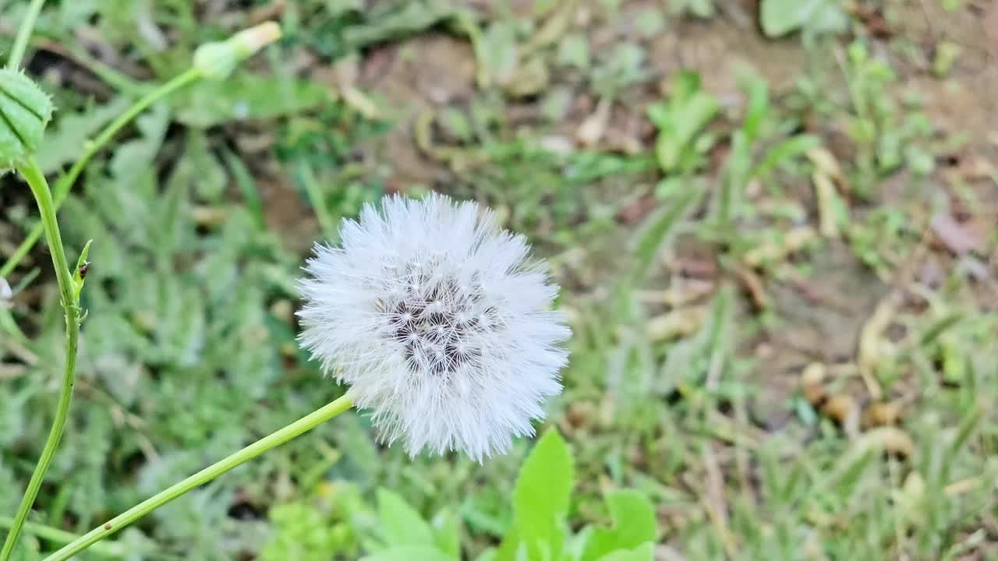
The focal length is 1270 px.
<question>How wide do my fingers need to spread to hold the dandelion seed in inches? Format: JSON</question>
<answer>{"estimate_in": 1.7}</answer>
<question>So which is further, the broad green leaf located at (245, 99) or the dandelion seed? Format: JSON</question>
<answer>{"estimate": "broad green leaf"}</answer>
